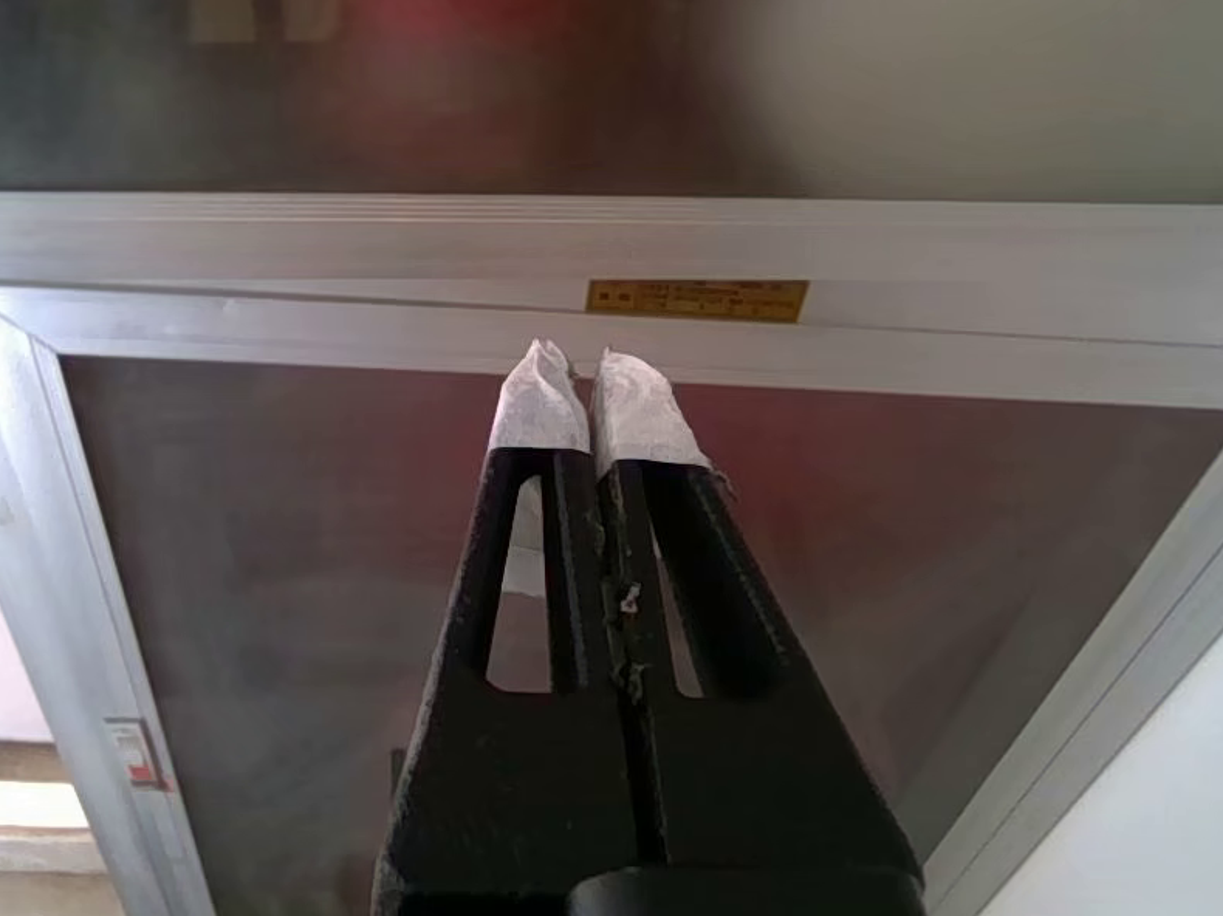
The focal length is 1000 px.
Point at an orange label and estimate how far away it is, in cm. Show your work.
Location: (697, 299)
Opposite edges: (586, 298), (804, 302)
Span in pixels = √((804 - 586)² + (302 - 298)²) = 218 px
True span ≈ 8.7 cm
Depth = focal length × true span / span in pixels = 1000 × 8.7 / 218 = 39.9 cm
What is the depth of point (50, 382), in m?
0.44
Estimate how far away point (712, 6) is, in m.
0.33
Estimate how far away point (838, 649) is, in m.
0.55
